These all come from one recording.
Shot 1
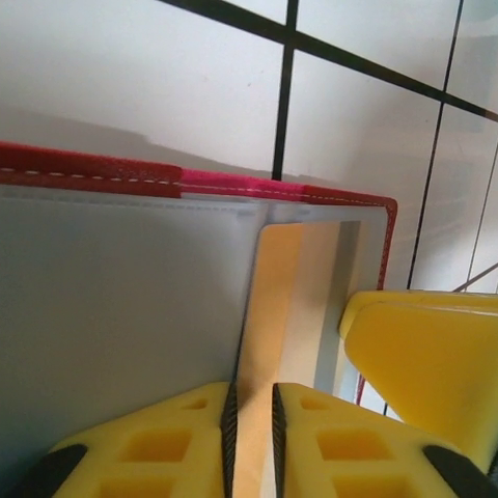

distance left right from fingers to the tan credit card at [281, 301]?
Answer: Right: 7 mm.
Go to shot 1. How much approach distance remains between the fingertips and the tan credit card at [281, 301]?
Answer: 21 mm.
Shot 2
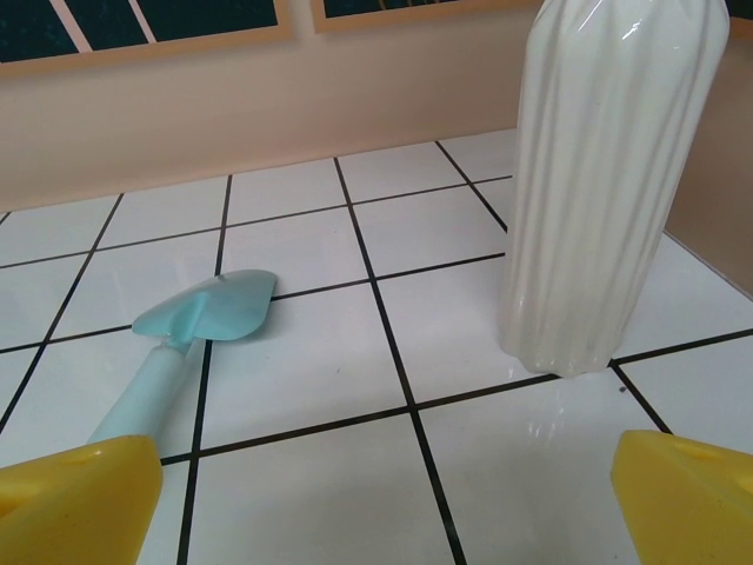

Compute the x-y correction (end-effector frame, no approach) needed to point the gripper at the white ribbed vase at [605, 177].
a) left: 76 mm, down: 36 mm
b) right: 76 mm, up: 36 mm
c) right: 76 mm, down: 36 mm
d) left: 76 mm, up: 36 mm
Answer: b)
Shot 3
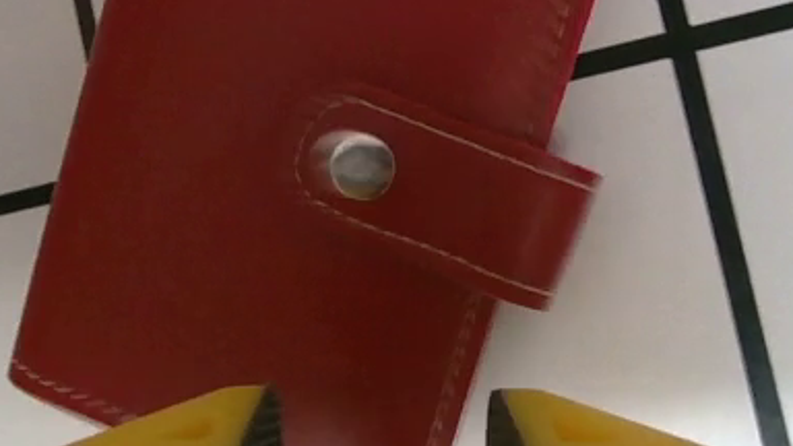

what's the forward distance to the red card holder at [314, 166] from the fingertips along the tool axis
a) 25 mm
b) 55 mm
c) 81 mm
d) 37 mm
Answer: d)
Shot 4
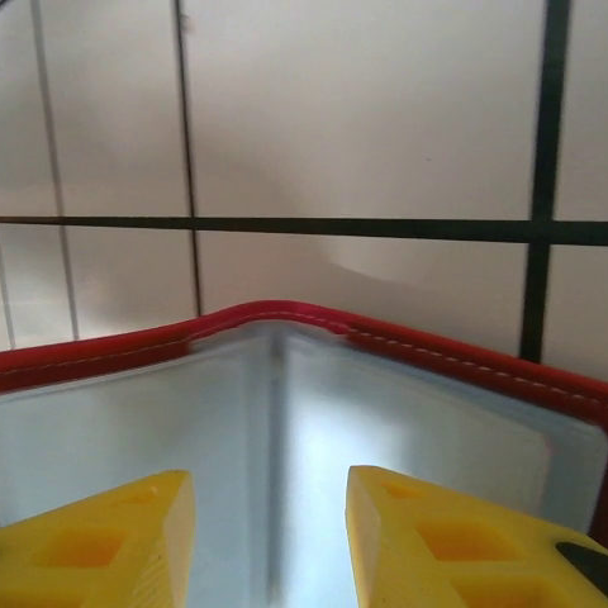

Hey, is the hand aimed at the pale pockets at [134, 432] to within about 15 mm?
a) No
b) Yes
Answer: a)
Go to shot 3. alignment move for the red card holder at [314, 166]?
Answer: Left: 10 mm, up: 14 mm.
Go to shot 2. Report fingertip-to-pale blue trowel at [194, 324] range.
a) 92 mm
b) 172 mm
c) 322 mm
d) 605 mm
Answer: b)
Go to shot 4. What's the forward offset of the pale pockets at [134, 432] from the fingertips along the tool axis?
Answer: 17 mm.
